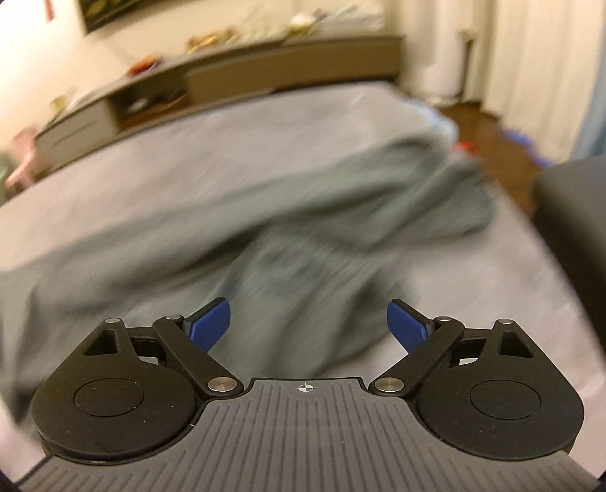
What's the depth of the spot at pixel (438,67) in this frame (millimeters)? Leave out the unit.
1224
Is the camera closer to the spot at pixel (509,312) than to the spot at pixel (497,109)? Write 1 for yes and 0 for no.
1
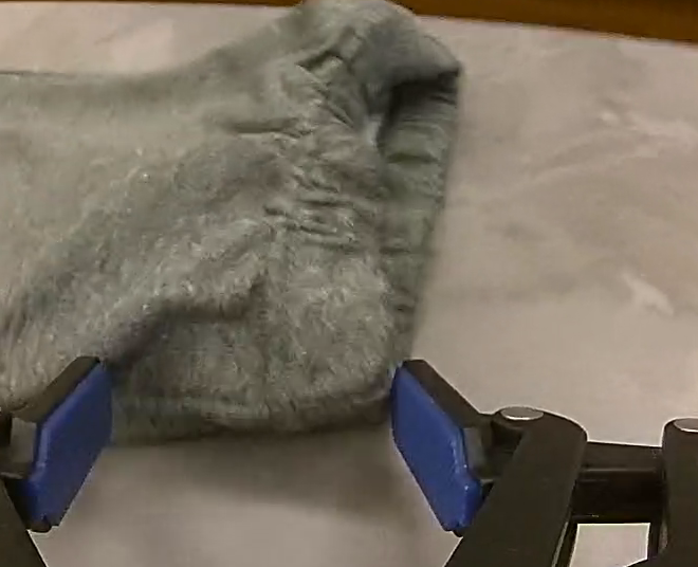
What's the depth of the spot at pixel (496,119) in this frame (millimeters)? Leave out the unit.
218
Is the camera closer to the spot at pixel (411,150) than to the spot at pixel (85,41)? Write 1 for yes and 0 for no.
1
